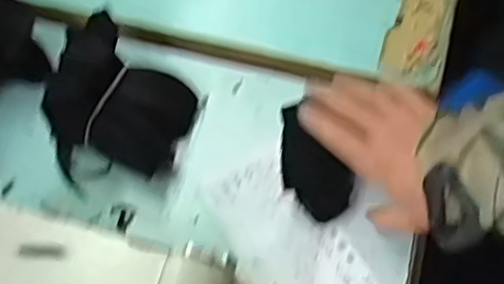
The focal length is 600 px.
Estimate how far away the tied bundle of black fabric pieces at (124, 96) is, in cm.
53.2
